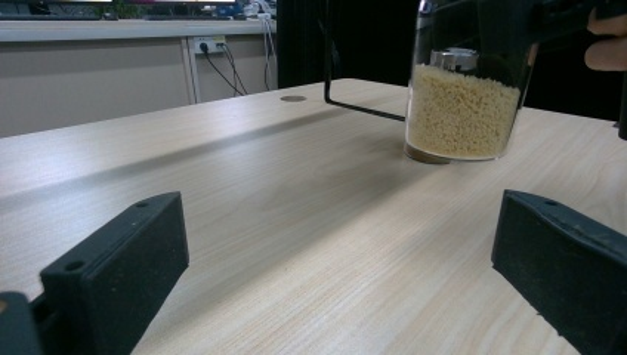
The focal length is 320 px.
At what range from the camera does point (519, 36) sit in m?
0.13

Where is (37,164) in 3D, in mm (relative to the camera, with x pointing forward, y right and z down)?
(324, -281, -13)

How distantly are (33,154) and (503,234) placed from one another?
0.44 m

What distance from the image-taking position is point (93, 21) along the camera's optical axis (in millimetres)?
1441

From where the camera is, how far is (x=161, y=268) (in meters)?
0.07

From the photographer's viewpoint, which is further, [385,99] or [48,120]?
[48,120]

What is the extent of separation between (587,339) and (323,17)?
1629 mm

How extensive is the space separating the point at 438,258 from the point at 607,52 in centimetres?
15.4

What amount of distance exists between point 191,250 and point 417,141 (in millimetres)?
156

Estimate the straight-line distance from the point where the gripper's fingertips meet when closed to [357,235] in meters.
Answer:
0.12

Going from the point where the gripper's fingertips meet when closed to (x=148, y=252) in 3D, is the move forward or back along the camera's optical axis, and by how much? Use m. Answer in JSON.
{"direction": "back", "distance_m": 0.046}

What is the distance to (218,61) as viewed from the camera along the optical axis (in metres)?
1.70

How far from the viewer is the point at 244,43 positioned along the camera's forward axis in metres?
1.77

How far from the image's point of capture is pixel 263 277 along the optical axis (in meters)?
0.19

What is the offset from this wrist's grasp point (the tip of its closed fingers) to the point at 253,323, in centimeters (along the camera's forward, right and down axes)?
(4.6, -3.9, 6.5)

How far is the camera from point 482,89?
15.4 cm

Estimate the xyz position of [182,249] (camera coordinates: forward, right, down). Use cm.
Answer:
(8.3, -3.4, 1.9)

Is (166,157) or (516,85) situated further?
(166,157)

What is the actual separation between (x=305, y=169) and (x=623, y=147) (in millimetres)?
389

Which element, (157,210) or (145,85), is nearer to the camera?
(157,210)

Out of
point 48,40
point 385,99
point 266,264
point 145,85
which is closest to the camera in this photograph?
point 266,264

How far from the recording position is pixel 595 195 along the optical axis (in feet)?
0.91

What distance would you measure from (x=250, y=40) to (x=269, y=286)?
1846mm

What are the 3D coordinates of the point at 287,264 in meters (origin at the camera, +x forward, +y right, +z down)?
(0.198, -0.016, 0.053)

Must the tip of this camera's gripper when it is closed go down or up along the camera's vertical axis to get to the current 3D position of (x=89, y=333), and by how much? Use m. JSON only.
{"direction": "down", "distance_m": 0.019}

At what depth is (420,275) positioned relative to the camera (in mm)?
189

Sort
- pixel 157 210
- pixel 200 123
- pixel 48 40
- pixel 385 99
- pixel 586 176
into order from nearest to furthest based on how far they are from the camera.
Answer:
pixel 157 210 → pixel 586 176 → pixel 200 123 → pixel 385 99 → pixel 48 40
